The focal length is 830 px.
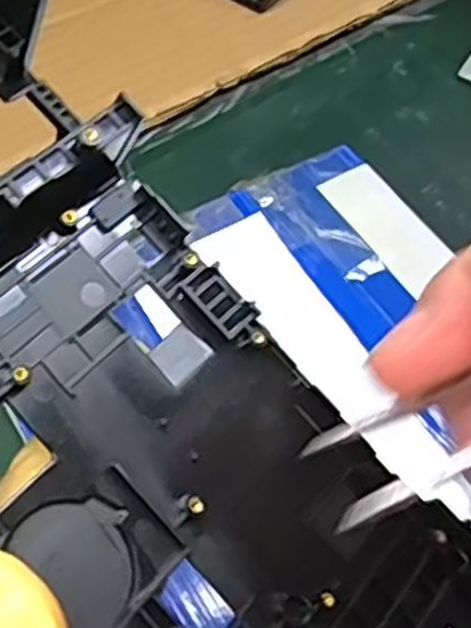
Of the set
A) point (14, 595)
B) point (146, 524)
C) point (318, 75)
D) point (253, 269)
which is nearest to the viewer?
point (14, 595)

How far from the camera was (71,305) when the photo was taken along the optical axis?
5.83 inches

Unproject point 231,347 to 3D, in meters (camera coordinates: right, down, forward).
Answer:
(-0.001, 0.006, 0.158)

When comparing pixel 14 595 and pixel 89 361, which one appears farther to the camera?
pixel 89 361

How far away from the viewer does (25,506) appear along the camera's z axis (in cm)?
13.4

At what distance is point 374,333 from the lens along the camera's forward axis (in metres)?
0.327

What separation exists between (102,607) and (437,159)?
1.037ft

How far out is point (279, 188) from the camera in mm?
359

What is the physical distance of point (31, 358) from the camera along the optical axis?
142 mm

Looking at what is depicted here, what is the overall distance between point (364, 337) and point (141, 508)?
0.637 feet

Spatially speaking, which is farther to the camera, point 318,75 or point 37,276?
point 318,75

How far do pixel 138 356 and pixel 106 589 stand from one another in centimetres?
4.0

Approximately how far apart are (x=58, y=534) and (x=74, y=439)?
1.6cm

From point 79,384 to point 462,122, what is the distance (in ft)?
1.069

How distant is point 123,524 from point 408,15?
38.5 centimetres

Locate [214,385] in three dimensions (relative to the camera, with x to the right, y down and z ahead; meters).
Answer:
(-0.004, 0.013, 0.155)

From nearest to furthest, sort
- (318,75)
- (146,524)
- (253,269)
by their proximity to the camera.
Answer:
(146,524) < (253,269) < (318,75)

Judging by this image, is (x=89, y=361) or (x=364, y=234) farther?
(x=364, y=234)

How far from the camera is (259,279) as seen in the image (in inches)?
12.95

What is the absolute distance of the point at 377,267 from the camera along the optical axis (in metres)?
0.350

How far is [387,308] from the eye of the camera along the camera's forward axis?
1.101 feet

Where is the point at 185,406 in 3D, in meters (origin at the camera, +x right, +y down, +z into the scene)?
(-0.009, 0.017, 0.151)

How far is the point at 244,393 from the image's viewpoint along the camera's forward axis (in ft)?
0.515
